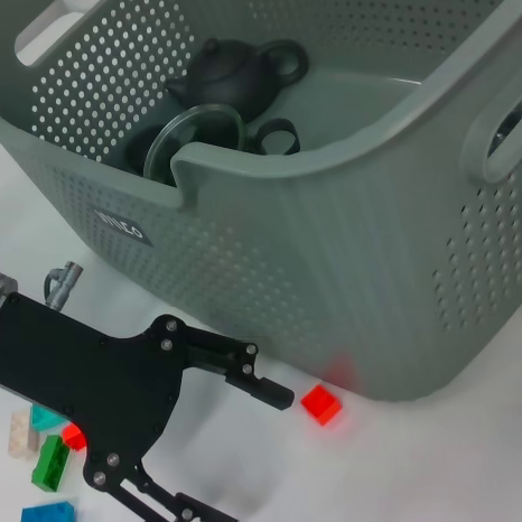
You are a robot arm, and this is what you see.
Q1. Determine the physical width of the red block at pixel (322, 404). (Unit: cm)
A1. 2 centimeters

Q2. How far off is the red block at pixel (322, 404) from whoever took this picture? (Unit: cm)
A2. 37 centimeters

